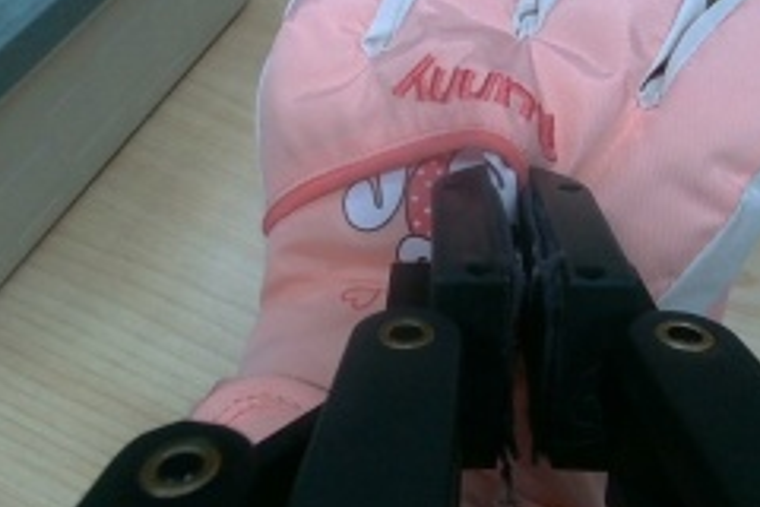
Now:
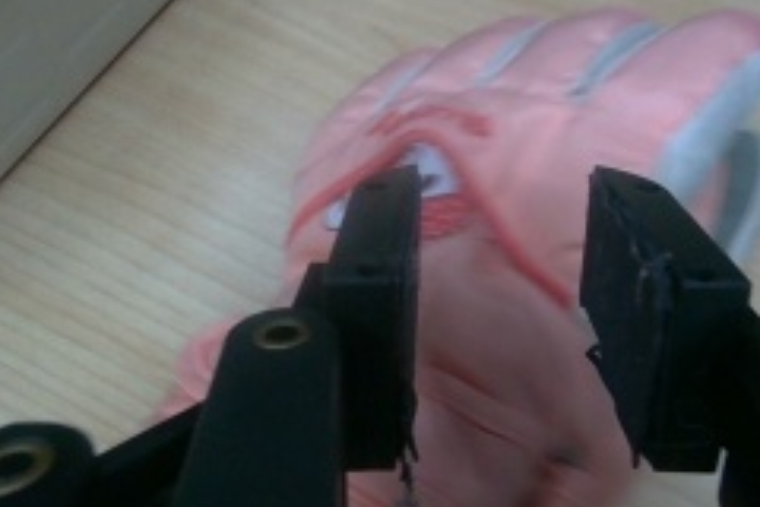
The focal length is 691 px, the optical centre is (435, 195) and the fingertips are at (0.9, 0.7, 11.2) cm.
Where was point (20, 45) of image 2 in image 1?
[40, 153]
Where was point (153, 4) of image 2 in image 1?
[147, 106]
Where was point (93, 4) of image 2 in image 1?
[98, 112]
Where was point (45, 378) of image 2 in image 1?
[63, 439]
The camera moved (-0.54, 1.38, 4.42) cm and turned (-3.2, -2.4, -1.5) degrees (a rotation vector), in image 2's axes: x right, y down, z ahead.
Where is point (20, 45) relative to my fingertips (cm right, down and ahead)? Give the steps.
In image 1: (40, 153)
Lens distortion: small
With the camera's turn undone = (40, 153) rotated by (3.2, 2.4, 1.5) degrees = (77, 106)
Parallax in y = 106 - 45 = 61 px
Pixels from centre = 106 - 195 = -89 px
Depth = (focal length × move down - pixels from centre × move ahead) / parallax = (691 × 1.38 - (-89) × 4.42) / 61 = (953.58 - (-393.38)) / 61 = 1346.96 / 61 = 22.1 cm
Right of the camera = (x - centre x) × depth / focal length = (20 - 435) × 22.1 / 691 = -13.3 cm
Down from the camera = (y - centre y) × depth / focal length = (45 - 195) × 22.1 / 691 = -4.8 cm
Offset = (right, down, depth) - fingertips = (-13.3, -4.8, 22.1) - (0.9, 0.7, 11.2) = (-14.2, -5.5, 10.9) cm
Between the fingers? no
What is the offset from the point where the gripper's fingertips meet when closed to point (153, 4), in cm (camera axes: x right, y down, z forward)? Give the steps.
In image 1: (147, 106)
Lens distortion: small
With the camera's turn undone = (147, 106) rotated by (3.2, 2.4, 1.5) degrees = (181, 61)
Parallax in y = 61 - 4 = 57 px
Pixels from centre = 61 - 195 = -134 px
Depth = (focal length × move down - pixels from centre × move ahead) / parallax = (691 × 1.38 - (-134) × 4.42) / 57 = (953.58 - (-592.28)) / 57 = 1545.86 / 57 = 27.1 cm
Right of the camera = (x - centre x) × depth / focal length = (153 - 435) × 27.1 / 691 = -11.1 cm
Down from the camera = (y - centre y) × depth / focal length = (4 - 195) × 27.1 / 691 = -7.5 cm
Offset = (right, down, depth) - fingertips = (-11.1, -7.5, 27.1) - (0.9, 0.7, 11.2) = (-12.0, -8.2, 15.9) cm
Between the fingers? no
